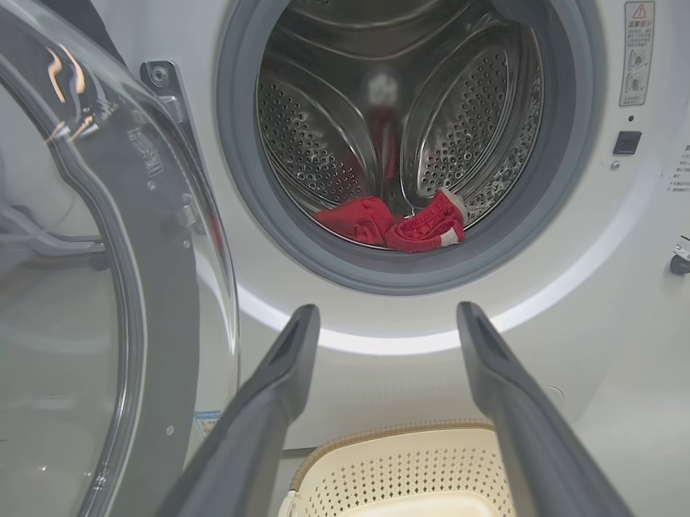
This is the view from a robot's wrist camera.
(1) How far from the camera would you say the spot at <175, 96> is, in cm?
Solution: The camera is 25.3 cm from the spot at <175, 96>.
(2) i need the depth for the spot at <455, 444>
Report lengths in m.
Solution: The spot at <455, 444> sits about 0.388 m away.
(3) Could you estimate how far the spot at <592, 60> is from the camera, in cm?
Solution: The depth is 25.7 cm.
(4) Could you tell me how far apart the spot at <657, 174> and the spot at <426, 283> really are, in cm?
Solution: It's about 23.0 cm.
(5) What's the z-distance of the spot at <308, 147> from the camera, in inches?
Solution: Approximately 23.1 in.
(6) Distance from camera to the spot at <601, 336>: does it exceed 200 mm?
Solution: yes
